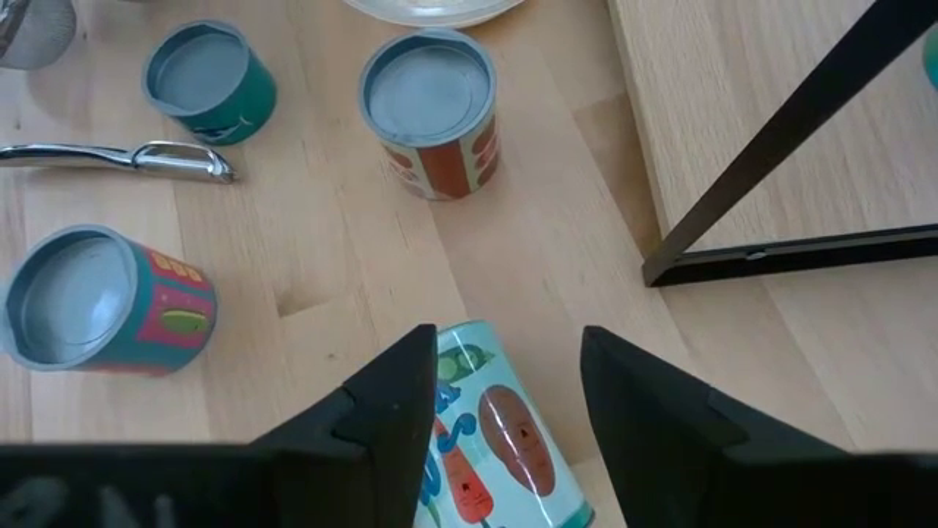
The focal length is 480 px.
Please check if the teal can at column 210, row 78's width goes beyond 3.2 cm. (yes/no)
Yes.
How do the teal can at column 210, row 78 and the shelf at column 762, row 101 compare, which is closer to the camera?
The shelf.
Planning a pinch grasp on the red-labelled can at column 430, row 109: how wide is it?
5.8 cm.
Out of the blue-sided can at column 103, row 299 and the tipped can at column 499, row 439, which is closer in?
The tipped can.
